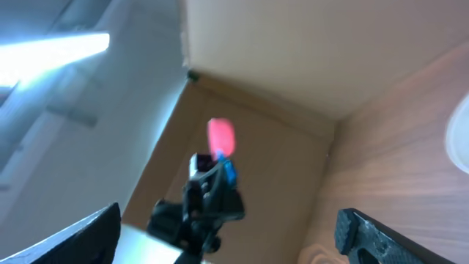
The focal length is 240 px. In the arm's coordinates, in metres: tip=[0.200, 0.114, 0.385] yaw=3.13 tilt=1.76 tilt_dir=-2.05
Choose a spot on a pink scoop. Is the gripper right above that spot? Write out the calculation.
Pink scoop: pixel (221, 137)
Where the gripper would land: right of the image
Error right in the image ≈ 0.035 m, after correcting for the viewing angle (in raw pixels, the point is left of the landing spot)
Error up in the image ≈ 0.295 m
Image right, in the arm's axes = (cos(yaw), sin(yaw)) = (cos(3.13), sin(3.13)) = (-1.000, 0.012)
Image up, in the arm's axes = (-sin(yaw), cos(yaw)) = (-0.012, -1.000)
Move = error right × image right + error up × image up = 0.035 × (-1.000, 0.012) + 0.295 × (-0.012, -1.000) = (-0.039, -0.295) m
Goal = tip + move = (0.200, 0.114) + (-0.039, -0.295) = (0.161, -0.181) m
Length of the move = √((-0.039)² + (-0.295)²) = 0.298 m
Lined up (within 0.02 m)? 0.298 ≥ 0.02, so no
